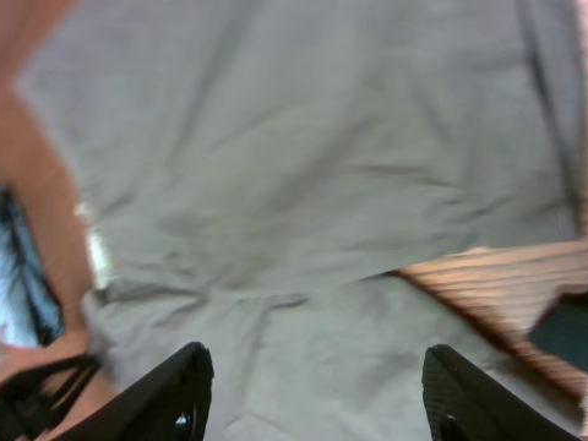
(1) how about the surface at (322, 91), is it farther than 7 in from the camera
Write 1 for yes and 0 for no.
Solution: 1
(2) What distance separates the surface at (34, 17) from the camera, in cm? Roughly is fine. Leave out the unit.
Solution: 45
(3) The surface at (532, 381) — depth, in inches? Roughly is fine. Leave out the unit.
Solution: 9
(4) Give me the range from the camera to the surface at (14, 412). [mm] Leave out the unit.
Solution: 425
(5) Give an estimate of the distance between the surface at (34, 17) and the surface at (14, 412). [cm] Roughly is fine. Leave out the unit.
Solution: 42
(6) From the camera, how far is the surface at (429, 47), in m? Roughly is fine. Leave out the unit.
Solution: 0.22
